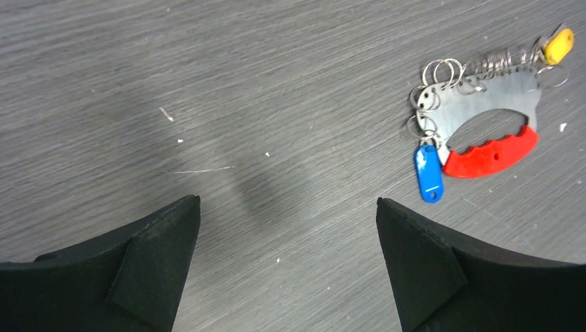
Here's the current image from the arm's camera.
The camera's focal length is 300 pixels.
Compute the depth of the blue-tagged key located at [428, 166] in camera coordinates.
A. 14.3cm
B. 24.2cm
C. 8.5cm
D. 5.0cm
B
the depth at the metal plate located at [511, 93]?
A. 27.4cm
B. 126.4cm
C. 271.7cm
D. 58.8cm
A
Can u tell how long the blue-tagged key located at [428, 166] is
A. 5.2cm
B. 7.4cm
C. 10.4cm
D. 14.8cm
A
